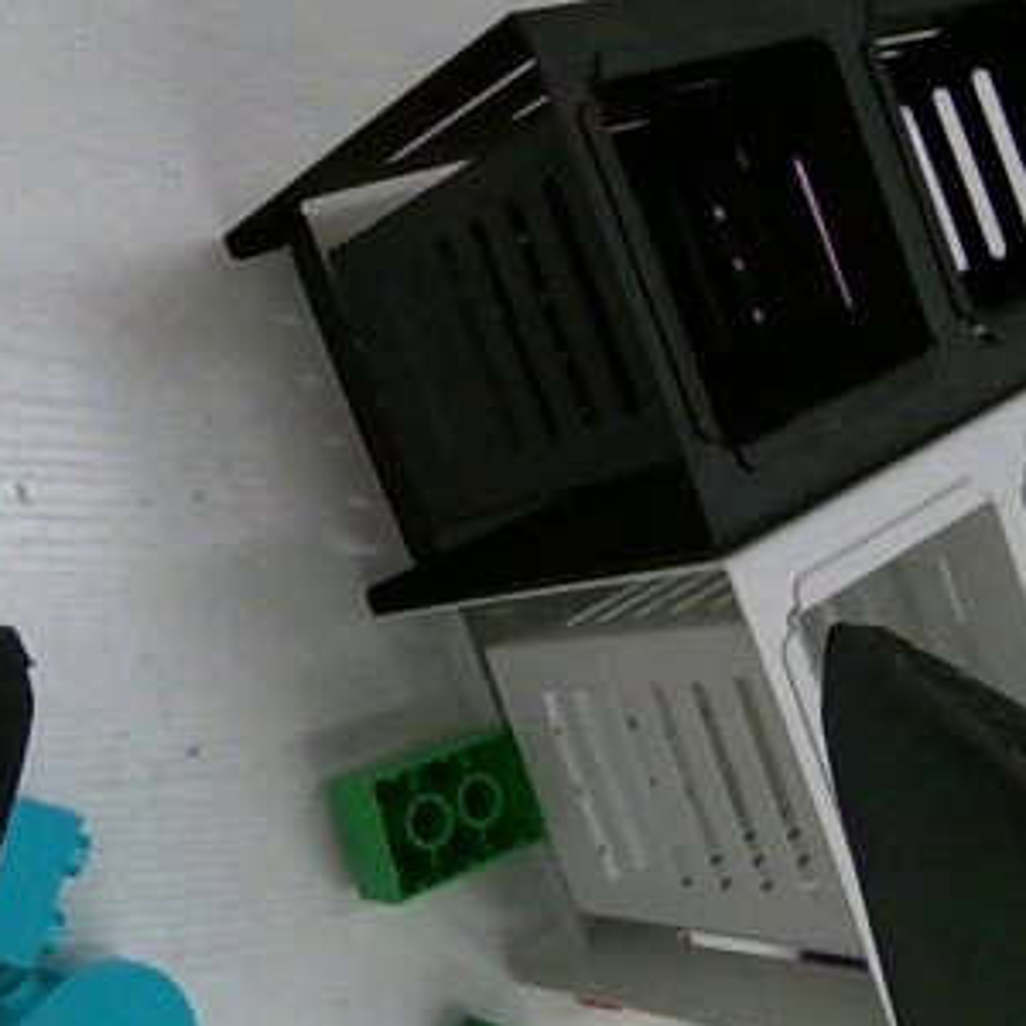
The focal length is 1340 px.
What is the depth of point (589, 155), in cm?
24.8
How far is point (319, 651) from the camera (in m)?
0.347
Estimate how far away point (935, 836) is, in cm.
11.1
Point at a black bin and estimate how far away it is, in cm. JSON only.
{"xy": [706, 247], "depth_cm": 34.0}
